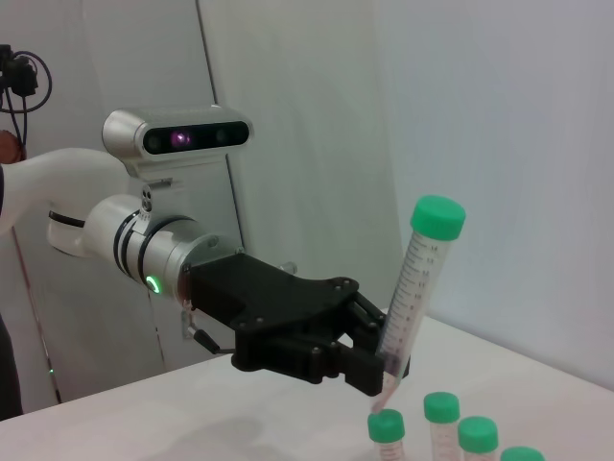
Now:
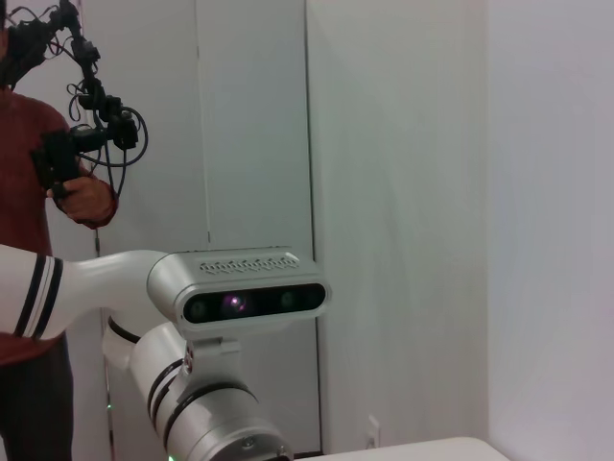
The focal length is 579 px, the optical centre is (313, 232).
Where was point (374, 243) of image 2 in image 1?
[290, 166]
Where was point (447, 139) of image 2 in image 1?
[344, 52]
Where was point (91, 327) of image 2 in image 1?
[17, 294]
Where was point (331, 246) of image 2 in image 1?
[249, 179]
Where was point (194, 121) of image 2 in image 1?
[87, 69]
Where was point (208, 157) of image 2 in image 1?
[109, 105]
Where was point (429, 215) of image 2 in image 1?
[337, 129]
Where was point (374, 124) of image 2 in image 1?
[273, 49]
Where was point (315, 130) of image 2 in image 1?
[215, 65]
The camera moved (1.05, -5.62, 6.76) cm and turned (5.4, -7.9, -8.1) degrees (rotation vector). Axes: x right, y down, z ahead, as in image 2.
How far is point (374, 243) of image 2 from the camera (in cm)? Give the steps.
Same point in image 1: (290, 166)
Lens distortion: small
Corrected for the turn = (290, 166) rotated by (-5.4, 7.9, 8.1) degrees = (375, 224)
Parallax in y = 224 - 243 = -19 px
Pixels from centre = 224 - 232 = -8 px
Depth = (focal length * move down - pixels from centre * move ahead) / parallax = (579 * (-5.62) - (-8) * 6.76) / (-19) = (-3253.98 - (-54.08)) / (-19) = -3199.9 / (-19) = 168.4 cm
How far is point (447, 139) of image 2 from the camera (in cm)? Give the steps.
Same point in image 1: (344, 52)
Lens distortion: small
Corrected for the turn = (344, 52) rotated by (-5.4, 7.9, 8.1) degrees = (445, 119)
Parallax in y = 119 - 139 = -20 px
Pixels from centre = 119 - 232 = -113 px
Depth = (focal length * move down - pixels from centre * move ahead) / parallax = (579 * (-5.62) - (-113) * 6.76) / (-20) = (-3253.98 - (-763.88)) / (-20) = -2490.1 / (-20) = 124.5 cm
